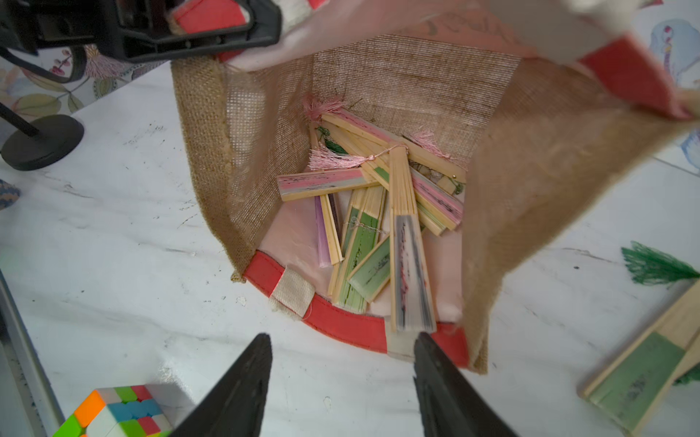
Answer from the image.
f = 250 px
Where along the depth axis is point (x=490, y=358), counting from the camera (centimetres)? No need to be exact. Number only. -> 26
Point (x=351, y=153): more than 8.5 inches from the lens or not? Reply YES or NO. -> YES
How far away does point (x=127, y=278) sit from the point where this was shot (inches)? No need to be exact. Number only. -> 12
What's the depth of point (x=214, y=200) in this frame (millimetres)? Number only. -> 192
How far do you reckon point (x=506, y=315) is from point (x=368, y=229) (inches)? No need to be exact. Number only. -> 7
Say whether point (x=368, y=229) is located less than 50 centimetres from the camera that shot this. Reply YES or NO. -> YES
